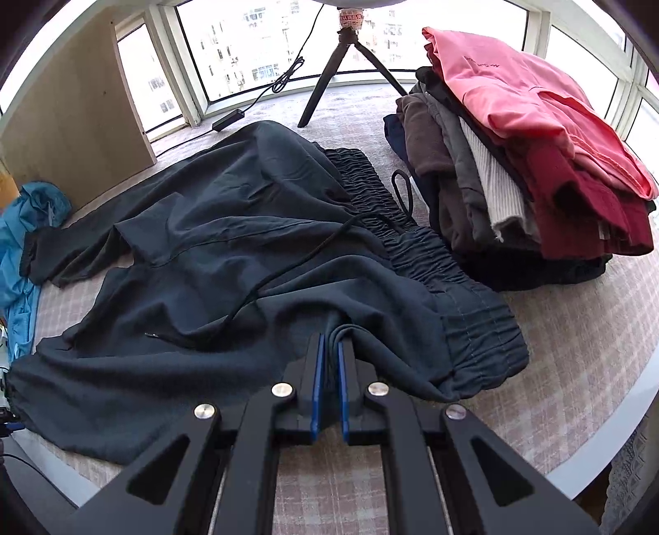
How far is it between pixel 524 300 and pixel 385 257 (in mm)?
146

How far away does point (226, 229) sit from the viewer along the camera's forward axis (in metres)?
0.216

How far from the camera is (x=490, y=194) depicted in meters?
0.125

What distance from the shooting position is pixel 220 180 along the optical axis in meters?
0.263

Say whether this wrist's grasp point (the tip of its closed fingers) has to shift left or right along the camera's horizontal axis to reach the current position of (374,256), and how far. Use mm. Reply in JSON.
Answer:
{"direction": "right", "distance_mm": 29}

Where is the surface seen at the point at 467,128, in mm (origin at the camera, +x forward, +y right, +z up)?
(150, 103, 111)

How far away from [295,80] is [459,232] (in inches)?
20.79

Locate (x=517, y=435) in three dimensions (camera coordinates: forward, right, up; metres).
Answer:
(0.134, 0.153, -0.134)

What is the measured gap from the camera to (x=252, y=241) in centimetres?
20.9

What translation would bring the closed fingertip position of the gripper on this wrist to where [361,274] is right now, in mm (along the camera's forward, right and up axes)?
(34, 18, 36)

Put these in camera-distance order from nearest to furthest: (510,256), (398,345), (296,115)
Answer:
1. (398,345)
2. (510,256)
3. (296,115)

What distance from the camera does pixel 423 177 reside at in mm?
188

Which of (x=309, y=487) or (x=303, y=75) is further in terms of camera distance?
(x=303, y=75)

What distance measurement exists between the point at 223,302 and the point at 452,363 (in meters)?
0.172

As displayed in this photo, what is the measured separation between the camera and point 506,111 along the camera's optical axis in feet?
0.286

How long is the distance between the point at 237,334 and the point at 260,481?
14.5 cm

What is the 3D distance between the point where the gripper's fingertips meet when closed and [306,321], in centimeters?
2.9

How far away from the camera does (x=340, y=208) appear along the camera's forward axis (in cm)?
21.1

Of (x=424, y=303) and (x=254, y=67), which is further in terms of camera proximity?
(x=254, y=67)

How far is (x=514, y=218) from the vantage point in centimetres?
11.0

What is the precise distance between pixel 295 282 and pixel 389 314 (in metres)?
0.070

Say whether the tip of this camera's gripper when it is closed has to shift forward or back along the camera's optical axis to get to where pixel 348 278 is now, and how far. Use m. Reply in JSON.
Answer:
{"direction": "forward", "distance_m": 0.038}

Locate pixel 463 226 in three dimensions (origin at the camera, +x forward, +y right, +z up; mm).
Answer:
(158, 92, 33)

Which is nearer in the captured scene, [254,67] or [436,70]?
[436,70]

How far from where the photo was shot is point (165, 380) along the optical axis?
15.9 centimetres

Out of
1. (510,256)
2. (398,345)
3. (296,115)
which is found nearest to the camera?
(398,345)

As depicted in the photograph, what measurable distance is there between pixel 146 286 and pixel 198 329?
100 millimetres
